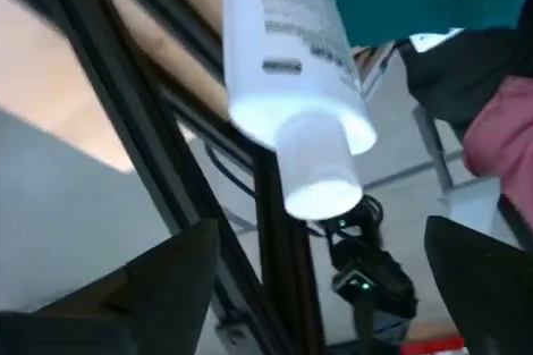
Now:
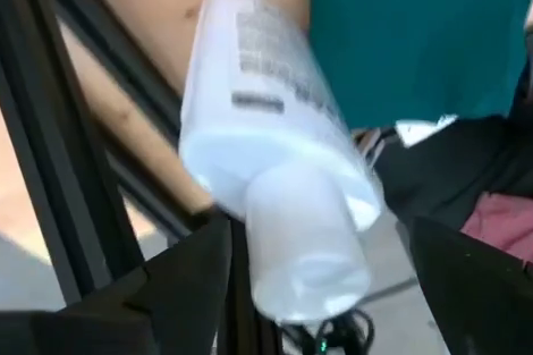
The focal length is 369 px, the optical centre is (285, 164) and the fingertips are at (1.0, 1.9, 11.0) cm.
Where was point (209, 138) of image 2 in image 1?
[249, 101]
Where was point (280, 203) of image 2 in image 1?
[300, 144]
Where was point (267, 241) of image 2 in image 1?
[292, 169]
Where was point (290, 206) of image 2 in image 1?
[306, 146]
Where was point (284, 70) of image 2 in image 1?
[300, 31]
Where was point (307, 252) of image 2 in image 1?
[318, 177]
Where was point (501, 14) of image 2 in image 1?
out of view
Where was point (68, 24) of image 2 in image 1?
out of view
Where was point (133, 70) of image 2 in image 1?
[164, 3]
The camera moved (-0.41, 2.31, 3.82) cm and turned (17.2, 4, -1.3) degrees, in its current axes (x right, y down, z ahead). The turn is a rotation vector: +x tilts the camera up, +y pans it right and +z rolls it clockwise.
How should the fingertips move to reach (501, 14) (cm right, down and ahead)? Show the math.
Match in image 1: out of view, so can't triangulate
Estimated depth ≈ 21.0 cm
Right of the camera ≈ 12.5 cm
Down from the camera ≈ -8.7 cm
From the fingertips = (right, down, depth) - fingertips = (12.5, -8.7, 21.0) - (1.0, 1.9, 11.0) = (11.5, -10.6, 10.0) cm
If I closed now, would that point be between the fingertips? no
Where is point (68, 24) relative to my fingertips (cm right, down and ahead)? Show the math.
Match in image 1: out of view, so can't triangulate
Estimated depth ≈ 18.9 cm
Right of the camera ≈ -11.3 cm
Down from the camera ≈ -7.3 cm
From the fingertips = (right, down, depth) - fingertips = (-11.3, -7.3, 18.9) - (1.0, 1.9, 11.0) = (-12.3, -9.2, 7.9) cm
If I closed now, would that point be between the fingertips? no
